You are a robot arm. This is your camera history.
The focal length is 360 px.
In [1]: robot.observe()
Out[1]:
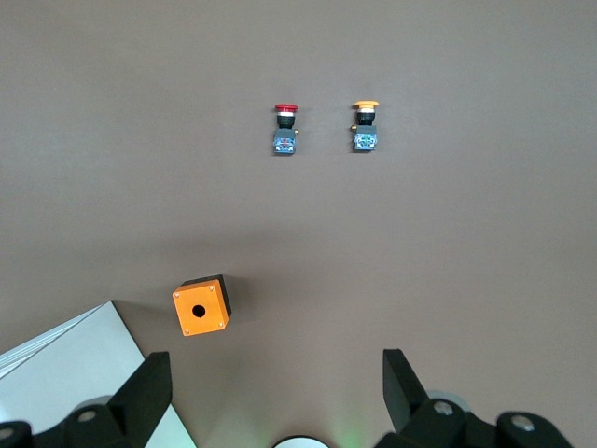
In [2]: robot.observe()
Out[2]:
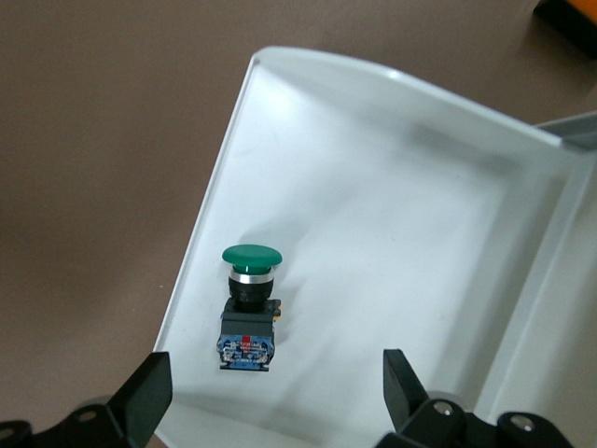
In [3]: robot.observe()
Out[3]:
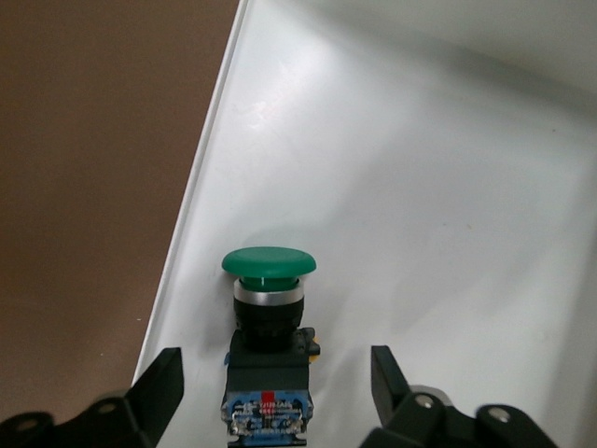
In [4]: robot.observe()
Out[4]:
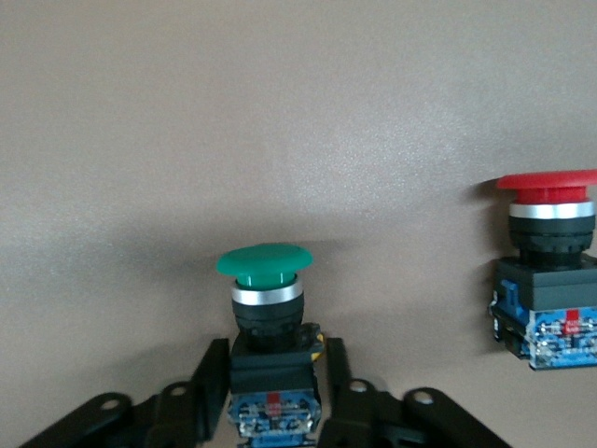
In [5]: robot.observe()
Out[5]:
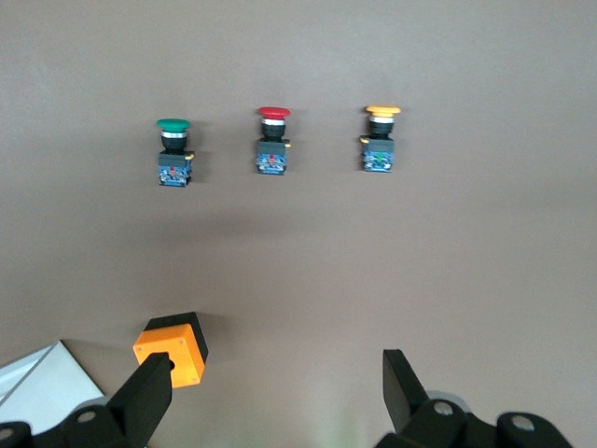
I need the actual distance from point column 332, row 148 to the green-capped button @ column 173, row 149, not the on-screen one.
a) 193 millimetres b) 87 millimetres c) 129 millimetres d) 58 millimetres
a) 193 millimetres
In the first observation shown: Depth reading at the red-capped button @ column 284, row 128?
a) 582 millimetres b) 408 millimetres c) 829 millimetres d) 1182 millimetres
a) 582 millimetres
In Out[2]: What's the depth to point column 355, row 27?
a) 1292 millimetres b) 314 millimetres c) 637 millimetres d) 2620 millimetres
b) 314 millimetres
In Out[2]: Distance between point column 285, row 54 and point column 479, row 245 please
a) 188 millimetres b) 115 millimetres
a) 188 millimetres
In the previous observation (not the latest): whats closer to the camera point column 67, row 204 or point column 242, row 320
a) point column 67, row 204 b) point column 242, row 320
b) point column 242, row 320
